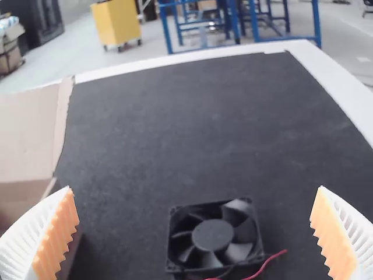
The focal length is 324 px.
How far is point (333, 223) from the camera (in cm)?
10.3
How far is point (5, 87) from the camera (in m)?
3.954
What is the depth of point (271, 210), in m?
0.361
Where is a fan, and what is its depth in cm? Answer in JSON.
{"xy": [214, 236], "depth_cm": 30.6}
